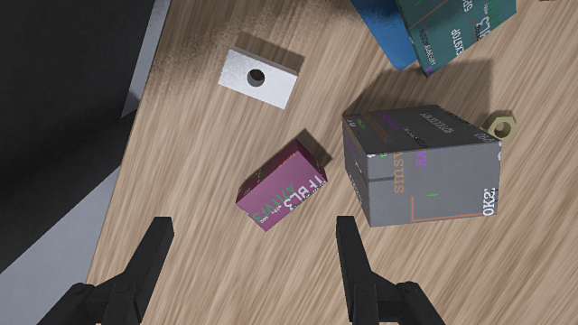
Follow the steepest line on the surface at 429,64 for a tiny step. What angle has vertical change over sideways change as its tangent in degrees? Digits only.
39
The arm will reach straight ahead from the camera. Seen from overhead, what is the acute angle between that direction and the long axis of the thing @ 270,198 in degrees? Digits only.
51
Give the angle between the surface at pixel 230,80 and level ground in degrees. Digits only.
0
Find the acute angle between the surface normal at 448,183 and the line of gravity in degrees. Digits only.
0
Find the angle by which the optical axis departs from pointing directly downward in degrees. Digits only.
19
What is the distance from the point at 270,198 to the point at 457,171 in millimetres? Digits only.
174
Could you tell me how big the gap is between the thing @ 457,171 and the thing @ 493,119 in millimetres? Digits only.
46
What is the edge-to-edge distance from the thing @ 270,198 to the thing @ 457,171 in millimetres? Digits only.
21
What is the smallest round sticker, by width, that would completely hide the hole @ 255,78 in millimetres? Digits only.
16
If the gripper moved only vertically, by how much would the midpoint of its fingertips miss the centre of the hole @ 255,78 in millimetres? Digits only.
38
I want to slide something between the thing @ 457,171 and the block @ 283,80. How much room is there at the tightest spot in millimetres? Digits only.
57
